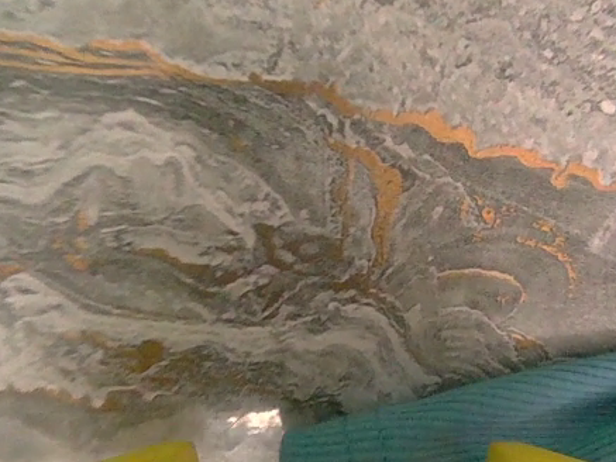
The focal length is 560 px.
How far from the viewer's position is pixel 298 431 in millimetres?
100

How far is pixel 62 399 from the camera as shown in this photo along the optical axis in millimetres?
96

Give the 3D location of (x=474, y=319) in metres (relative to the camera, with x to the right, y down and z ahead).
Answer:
(0.030, 0.016, 0.098)

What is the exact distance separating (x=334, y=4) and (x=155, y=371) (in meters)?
0.067

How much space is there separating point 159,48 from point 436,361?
0.229 feet

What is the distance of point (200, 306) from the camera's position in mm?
94

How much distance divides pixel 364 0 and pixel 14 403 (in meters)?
0.088

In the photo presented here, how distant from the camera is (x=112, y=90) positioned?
85mm

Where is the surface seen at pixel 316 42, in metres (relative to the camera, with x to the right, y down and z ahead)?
(0.001, -0.028, 0.086)

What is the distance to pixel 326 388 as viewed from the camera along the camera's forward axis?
99 millimetres

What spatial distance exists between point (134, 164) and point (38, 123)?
0.015 meters

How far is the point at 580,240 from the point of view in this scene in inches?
3.79

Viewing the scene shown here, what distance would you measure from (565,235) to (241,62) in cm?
6.2

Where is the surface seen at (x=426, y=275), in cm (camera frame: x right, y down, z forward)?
(2.1, 0.8, 9.6)

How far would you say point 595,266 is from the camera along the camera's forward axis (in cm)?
9.8

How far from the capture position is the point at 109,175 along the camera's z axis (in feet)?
0.289

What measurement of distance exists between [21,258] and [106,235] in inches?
0.55

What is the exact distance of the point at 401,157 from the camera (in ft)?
0.297
